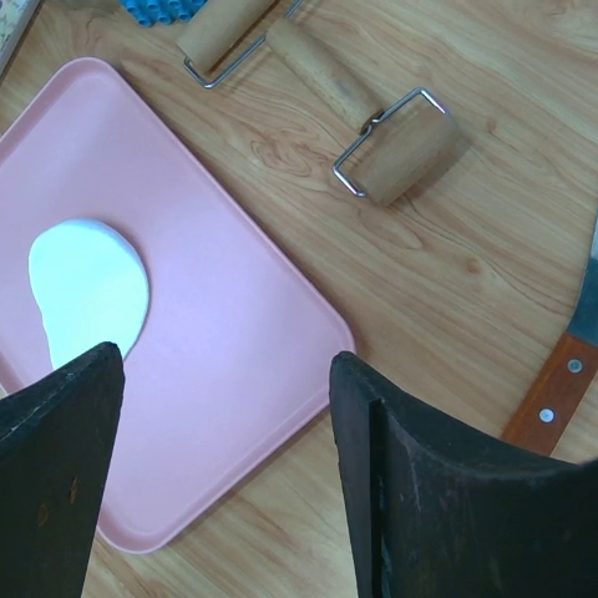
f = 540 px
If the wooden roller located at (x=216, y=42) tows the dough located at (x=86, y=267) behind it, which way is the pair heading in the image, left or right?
right
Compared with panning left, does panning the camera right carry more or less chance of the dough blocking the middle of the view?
less
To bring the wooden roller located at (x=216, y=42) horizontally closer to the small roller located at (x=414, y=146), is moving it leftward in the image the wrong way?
yes
